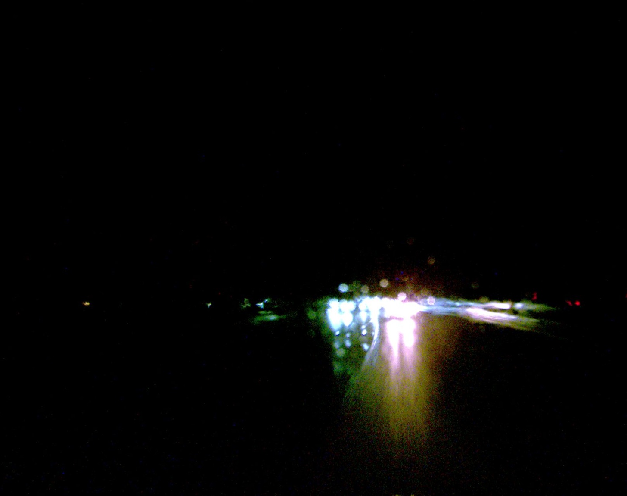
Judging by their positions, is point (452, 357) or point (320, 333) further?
point (320, 333)

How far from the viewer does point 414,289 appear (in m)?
60.4

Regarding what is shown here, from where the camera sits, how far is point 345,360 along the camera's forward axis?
1066 cm

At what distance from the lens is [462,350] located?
10.8m

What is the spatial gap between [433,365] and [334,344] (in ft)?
20.9

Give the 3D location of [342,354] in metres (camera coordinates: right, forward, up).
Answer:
(0.82, 12.14, -3.28)

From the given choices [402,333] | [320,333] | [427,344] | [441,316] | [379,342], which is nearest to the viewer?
[427,344]

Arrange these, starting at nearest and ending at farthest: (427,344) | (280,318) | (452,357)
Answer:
(452,357), (427,344), (280,318)

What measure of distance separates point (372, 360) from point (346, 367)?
3.30ft

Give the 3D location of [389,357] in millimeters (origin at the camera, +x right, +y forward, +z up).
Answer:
(2043, 10538, -3000)

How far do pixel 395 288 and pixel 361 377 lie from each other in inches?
2333

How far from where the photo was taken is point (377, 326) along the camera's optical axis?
22557 mm

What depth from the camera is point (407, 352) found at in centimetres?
1111

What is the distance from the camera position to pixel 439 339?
13656 millimetres

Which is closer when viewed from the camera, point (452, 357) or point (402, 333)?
point (452, 357)

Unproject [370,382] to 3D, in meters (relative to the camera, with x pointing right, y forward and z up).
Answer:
(1.07, 7.55, -2.66)

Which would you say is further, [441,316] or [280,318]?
[280,318]

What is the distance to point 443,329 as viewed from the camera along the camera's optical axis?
17309mm

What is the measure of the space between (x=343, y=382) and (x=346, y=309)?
133 ft

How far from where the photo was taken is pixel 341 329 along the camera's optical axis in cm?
2171

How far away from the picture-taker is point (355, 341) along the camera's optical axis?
15.0 metres

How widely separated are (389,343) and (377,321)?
1351 cm

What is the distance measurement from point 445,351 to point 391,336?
532 cm
